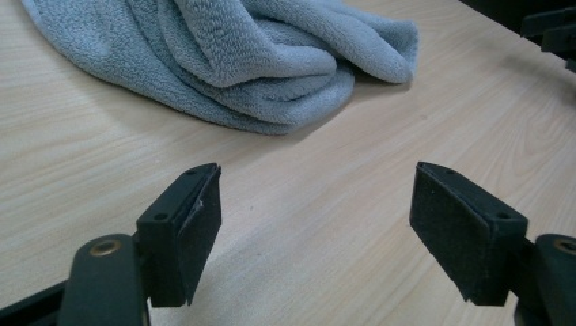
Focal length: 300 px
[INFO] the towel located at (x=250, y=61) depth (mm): 148
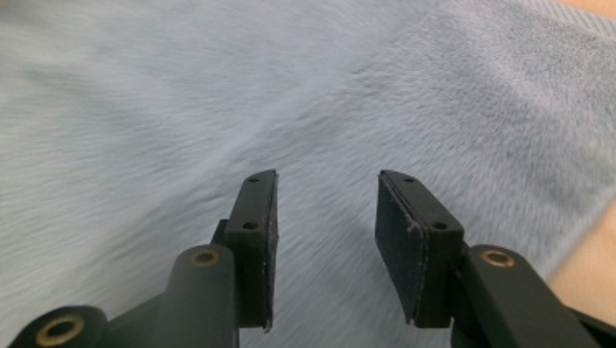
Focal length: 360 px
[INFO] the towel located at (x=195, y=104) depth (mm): 173
